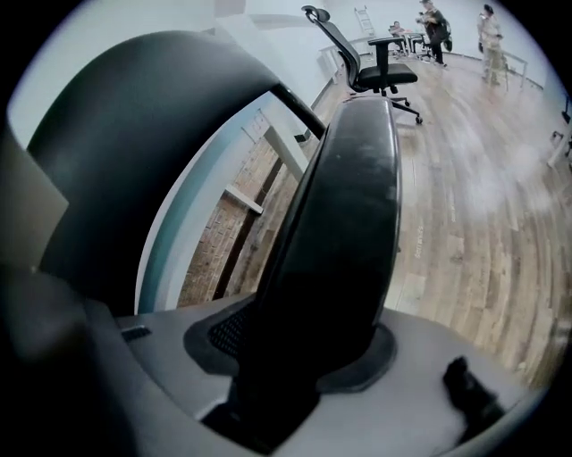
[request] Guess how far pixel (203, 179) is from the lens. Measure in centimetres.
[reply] about 20.4 centimetres
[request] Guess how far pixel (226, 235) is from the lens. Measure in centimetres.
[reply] about 109.6 centimetres
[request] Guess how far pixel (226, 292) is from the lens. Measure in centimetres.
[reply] about 113.3 centimetres
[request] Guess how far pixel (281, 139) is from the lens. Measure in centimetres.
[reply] about 32.5 centimetres
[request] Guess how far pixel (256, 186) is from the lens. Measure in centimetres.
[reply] about 125.5 centimetres
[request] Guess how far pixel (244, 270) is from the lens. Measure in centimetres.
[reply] about 112.2 centimetres
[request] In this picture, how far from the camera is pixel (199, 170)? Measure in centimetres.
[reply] about 19.2 centimetres
